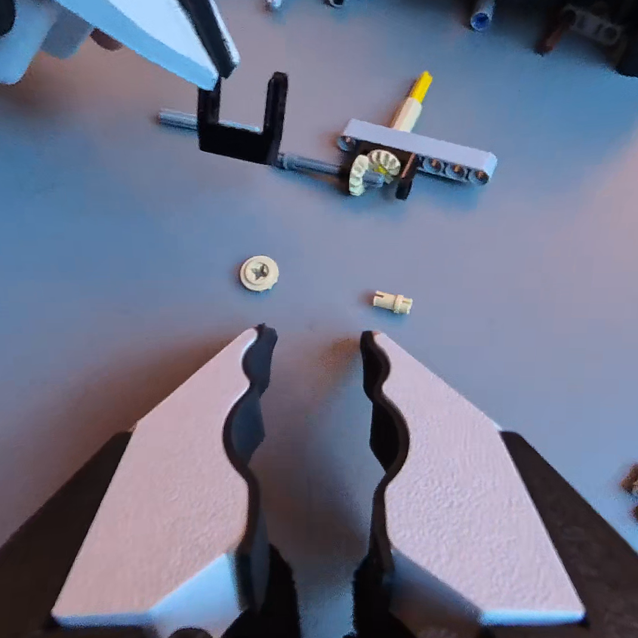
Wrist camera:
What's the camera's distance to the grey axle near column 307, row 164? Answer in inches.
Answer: 7.0 in
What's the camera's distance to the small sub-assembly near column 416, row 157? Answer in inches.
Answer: 6.8 in
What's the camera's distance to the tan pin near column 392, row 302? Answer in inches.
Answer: 6.2 in
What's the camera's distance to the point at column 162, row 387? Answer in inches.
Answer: 6.2 in
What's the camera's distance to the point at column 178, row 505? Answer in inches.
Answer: 2.9 in
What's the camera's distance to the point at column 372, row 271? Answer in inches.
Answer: 6.6 in
